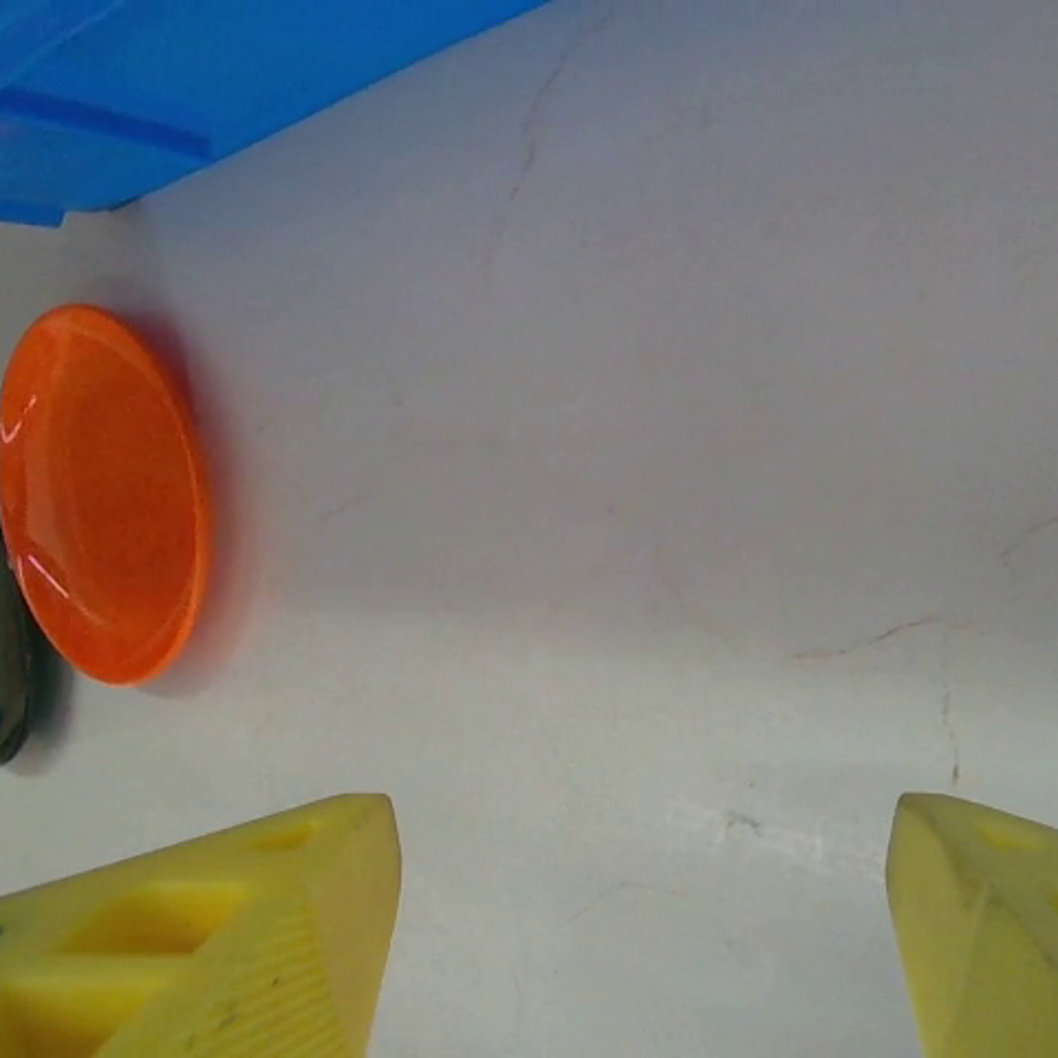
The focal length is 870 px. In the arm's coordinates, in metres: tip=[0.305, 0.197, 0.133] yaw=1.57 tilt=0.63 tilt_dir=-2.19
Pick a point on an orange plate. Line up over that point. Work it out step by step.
Orange plate: pixel (100, 468)
Going straight down, the gripper lands at: (911, 625)
Gap right in the image: about -0.325 m
Gap up in the image: about 0.026 m
Image right, in the arm's axes = (cos(yaw), sin(yaw)) = (cos(1.57), sin(1.57)) = (0.001, 1.000)
Image up, in the arm's axes = (-sin(yaw), cos(yaw)) = (-1.000, 0.001)
Move = gap right * image right + gap up * image up = -0.325 * (0.001, 1.000) + 0.026 * (-1.000, 0.001) = (-0.026, -0.325) m
Target = tip + move = (0.305, 0.197) + (-0.026, -0.325) = (0.279, -0.128) m
Distance to move = sqrt((-0.026)^2 + (-0.325)^2) = 0.326 m
Lined up before the move (within 0.02 m)? 0.326 >= 0.02, so no
